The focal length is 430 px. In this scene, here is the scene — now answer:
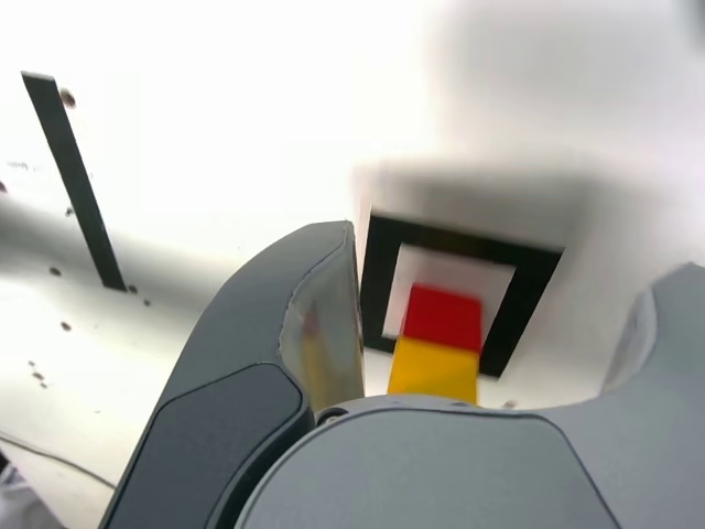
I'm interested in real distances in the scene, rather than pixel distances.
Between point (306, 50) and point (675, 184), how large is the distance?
166 mm

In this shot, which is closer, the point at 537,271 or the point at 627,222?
the point at 627,222

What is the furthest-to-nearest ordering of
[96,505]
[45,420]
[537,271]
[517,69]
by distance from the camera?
[96,505]
[45,420]
[537,271]
[517,69]

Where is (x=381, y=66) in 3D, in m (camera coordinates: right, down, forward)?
(0.014, -0.083, 0.179)

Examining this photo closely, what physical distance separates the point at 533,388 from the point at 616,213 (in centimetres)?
13.1

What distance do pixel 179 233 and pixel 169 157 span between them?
2.01 inches

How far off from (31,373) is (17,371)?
0.071 feet

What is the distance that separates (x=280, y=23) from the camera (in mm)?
178

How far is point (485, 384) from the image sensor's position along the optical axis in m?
0.281

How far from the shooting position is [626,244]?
200 millimetres

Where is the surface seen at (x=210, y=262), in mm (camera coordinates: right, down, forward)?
(-88, -2, 274)

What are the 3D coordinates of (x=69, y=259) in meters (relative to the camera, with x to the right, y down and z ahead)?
(-0.200, -0.004, 0.306)

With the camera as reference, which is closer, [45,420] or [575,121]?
[575,121]

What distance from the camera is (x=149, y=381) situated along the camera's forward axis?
1.260 feet

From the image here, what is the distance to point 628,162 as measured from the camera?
0.585 ft

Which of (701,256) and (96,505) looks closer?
(701,256)

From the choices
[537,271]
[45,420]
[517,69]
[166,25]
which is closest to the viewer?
[517,69]

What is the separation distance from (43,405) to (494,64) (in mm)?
552

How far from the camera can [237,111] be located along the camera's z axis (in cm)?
20.6

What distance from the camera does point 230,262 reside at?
269 millimetres

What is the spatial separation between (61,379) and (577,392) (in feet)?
1.508

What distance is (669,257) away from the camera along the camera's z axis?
0.199 metres

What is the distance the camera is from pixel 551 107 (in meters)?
0.173
